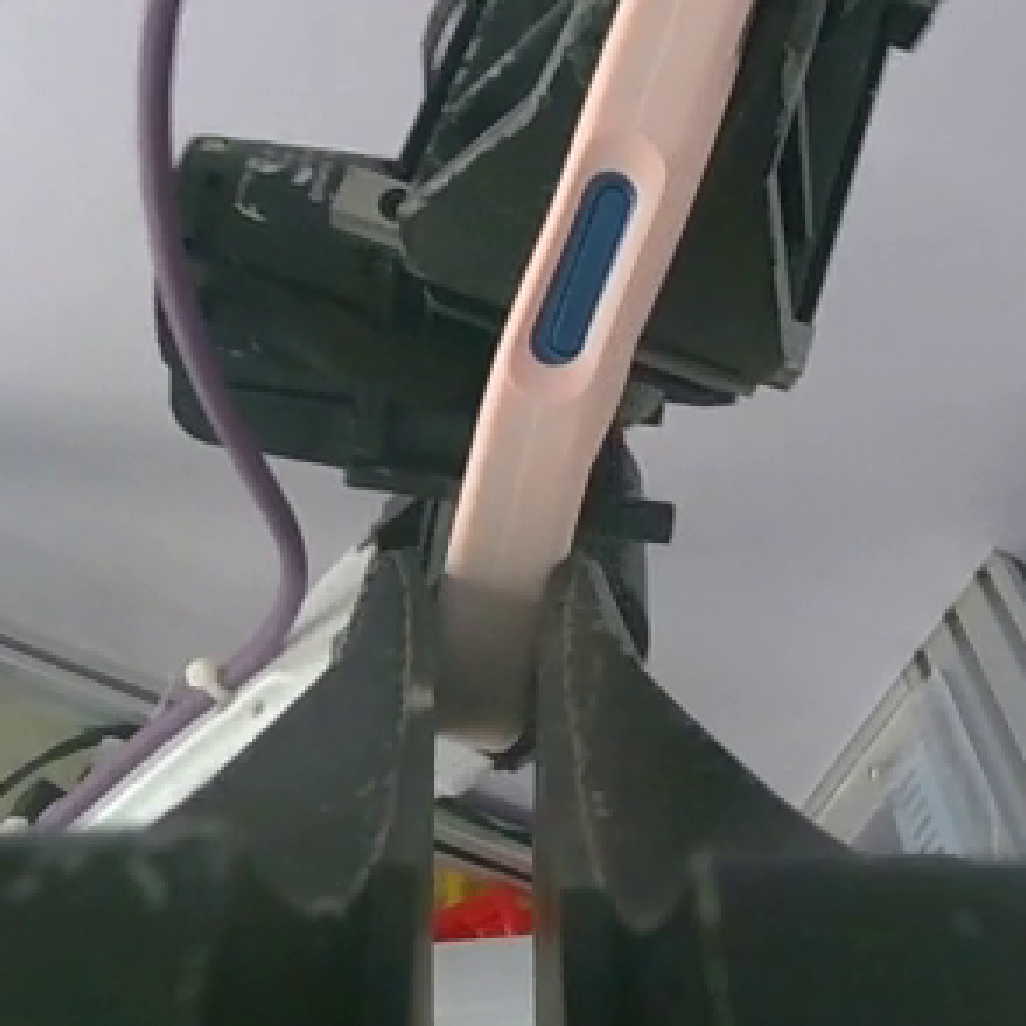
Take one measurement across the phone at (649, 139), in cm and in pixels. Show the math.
Real size ~ 1.3 cm
Opposite edges: (579, 116), (705, 159)
Size in pixels = sqrt((705 - 579)**2 + (159 - 116)**2) = 133 px
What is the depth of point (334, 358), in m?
0.299
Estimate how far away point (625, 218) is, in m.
0.130
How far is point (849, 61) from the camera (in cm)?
21.7
